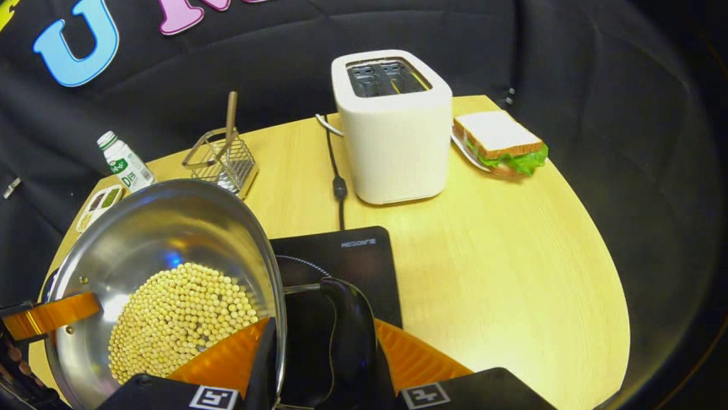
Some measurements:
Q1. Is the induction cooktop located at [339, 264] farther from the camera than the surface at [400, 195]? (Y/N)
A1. N

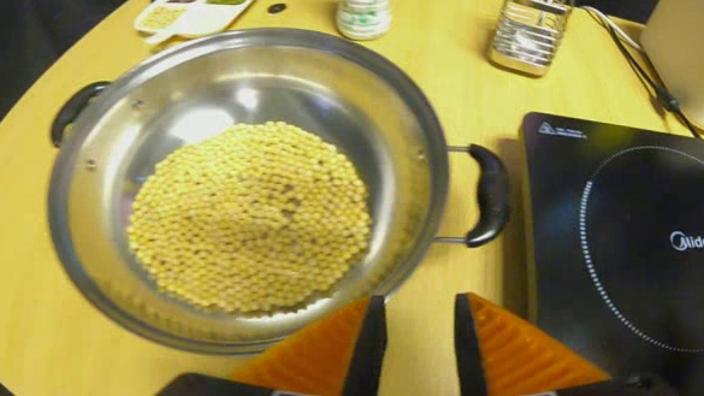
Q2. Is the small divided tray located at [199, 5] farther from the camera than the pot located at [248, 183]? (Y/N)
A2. Y

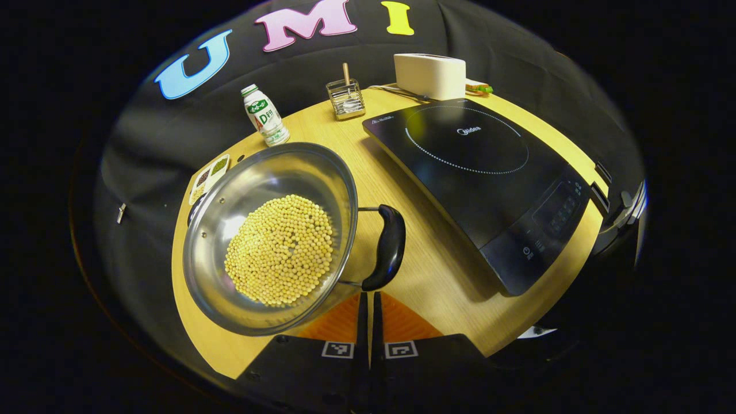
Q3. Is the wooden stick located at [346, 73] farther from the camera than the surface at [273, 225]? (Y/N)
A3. Y

